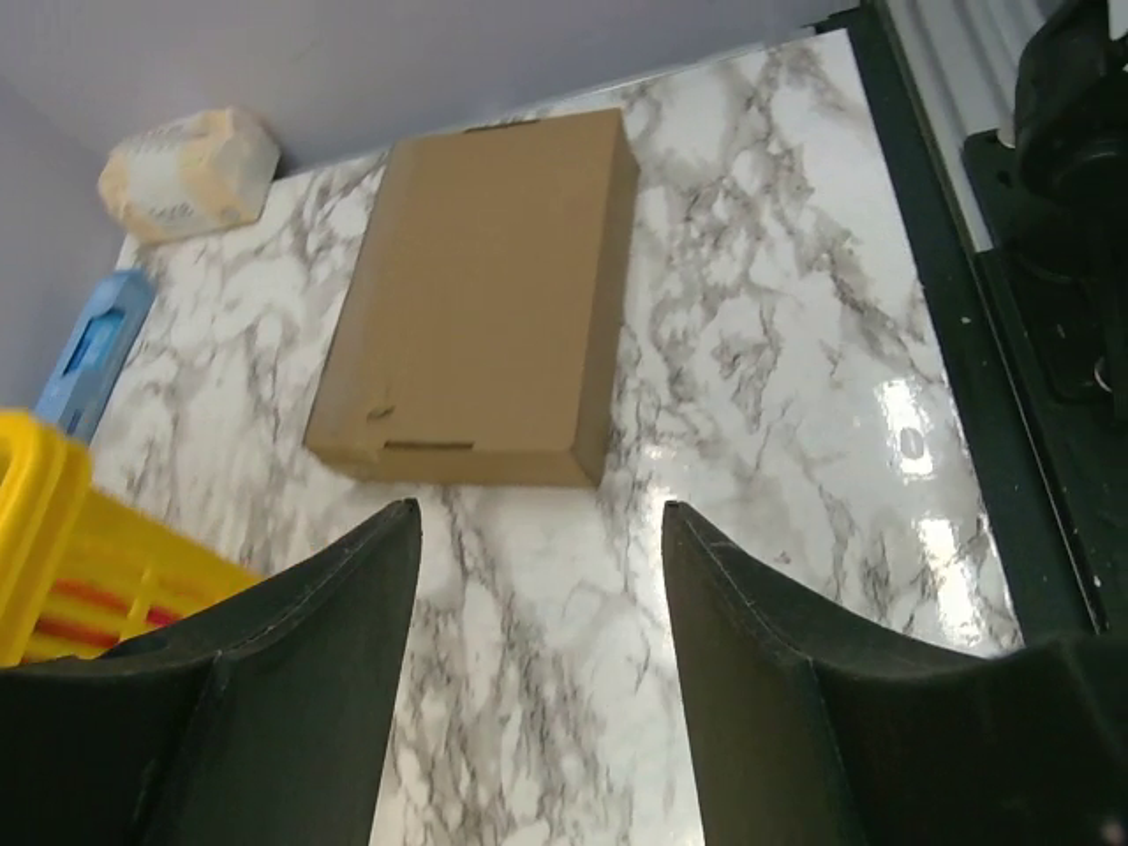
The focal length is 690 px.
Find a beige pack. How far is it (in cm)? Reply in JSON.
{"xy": [189, 177], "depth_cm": 60.6}
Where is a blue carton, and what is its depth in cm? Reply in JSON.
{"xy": [76, 395], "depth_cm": 58.3}
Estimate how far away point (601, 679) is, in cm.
38.9
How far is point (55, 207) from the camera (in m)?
0.65
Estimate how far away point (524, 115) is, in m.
0.62
